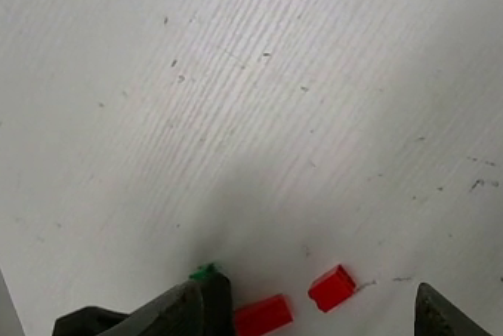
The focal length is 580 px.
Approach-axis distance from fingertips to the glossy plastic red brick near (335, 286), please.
96 mm
